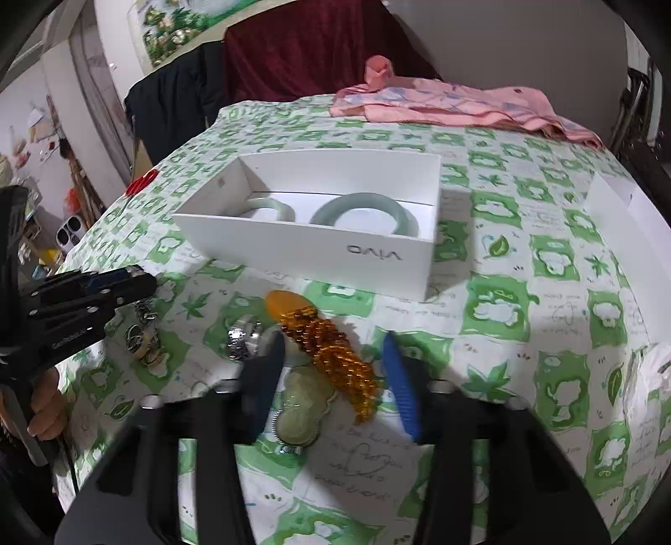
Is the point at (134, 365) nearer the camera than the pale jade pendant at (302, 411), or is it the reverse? the pale jade pendant at (302, 411)
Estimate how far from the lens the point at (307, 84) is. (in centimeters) 49.8 centimeters
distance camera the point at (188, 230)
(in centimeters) 17.4 centimeters
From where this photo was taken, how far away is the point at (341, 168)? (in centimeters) 19.2 centimeters
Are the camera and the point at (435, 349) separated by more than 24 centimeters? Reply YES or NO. NO
